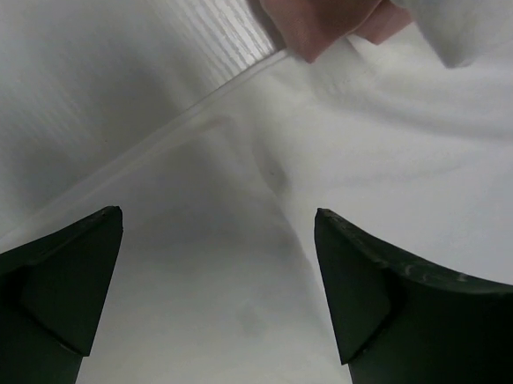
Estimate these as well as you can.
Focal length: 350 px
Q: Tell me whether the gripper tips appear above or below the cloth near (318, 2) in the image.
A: Below
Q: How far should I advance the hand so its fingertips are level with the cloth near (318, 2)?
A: Roughly 5.0 centimeters
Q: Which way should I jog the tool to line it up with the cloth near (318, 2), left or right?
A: Right
